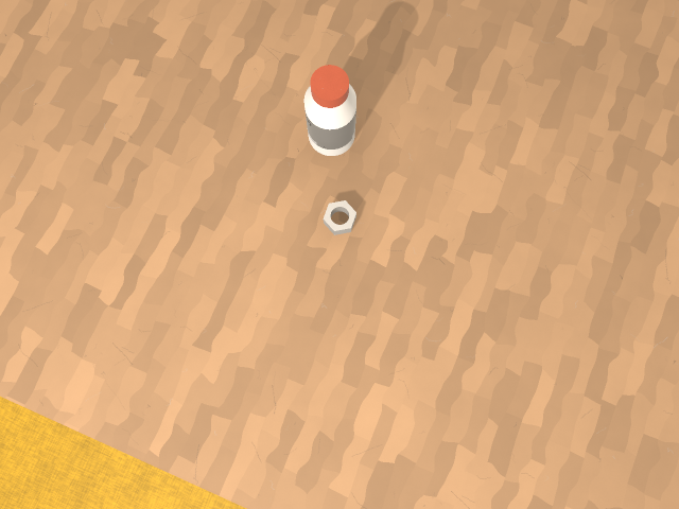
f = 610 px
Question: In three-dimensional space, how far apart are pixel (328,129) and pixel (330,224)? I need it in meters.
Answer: 0.08

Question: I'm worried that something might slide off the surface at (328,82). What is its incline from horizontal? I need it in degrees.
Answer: 0

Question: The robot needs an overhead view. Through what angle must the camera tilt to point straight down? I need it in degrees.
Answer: 13

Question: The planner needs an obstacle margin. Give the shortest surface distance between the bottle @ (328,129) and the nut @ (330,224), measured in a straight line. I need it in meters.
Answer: 0.05

